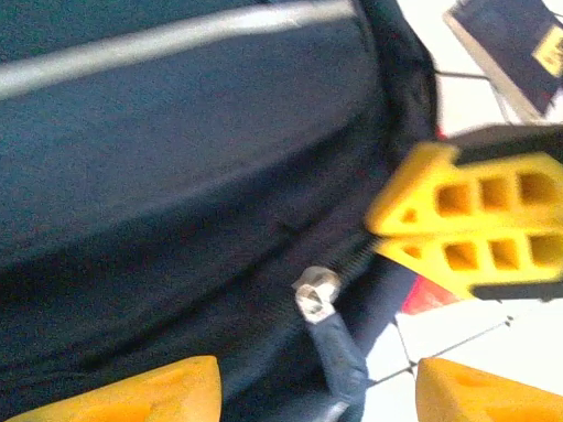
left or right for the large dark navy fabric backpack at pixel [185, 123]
left
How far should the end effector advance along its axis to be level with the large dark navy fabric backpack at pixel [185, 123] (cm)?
7.4
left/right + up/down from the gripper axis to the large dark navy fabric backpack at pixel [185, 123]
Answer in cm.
4.3 left / 3.7 up
